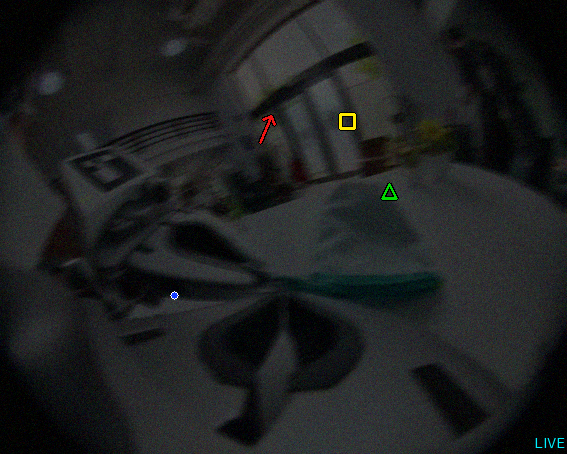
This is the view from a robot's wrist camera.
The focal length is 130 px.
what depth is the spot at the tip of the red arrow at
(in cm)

300 cm

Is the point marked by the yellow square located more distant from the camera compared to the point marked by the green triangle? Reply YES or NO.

YES

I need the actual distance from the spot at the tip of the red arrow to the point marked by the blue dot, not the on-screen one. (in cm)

415 cm

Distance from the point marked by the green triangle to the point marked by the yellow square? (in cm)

306 cm

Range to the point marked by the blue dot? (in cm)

7 cm

